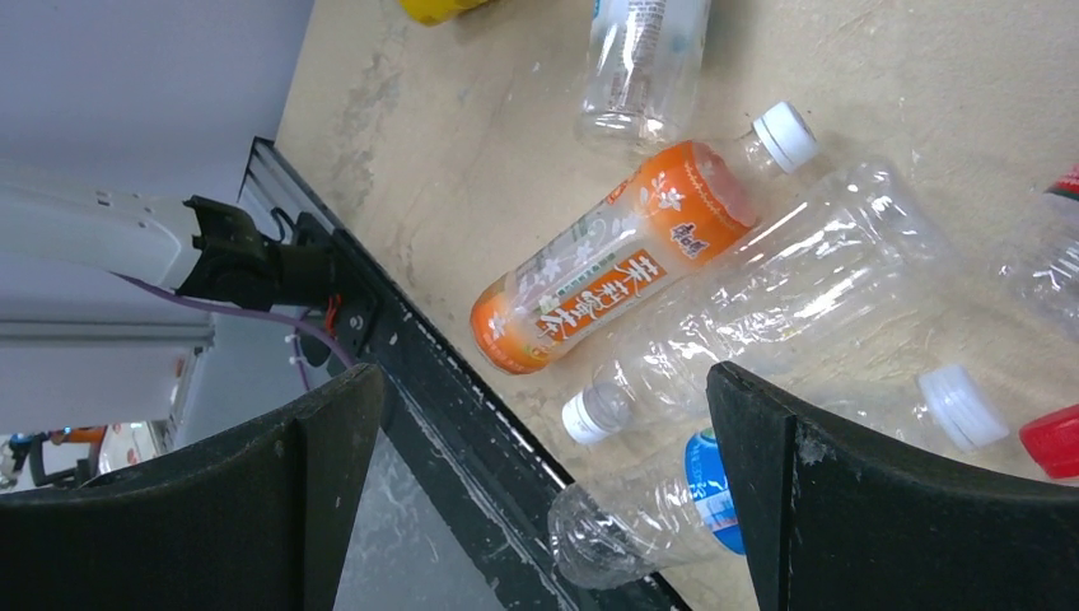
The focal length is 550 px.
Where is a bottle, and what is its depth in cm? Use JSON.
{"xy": [676, 213], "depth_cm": 26.1}
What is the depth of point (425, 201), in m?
0.494
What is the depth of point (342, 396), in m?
0.121
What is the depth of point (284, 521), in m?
0.095
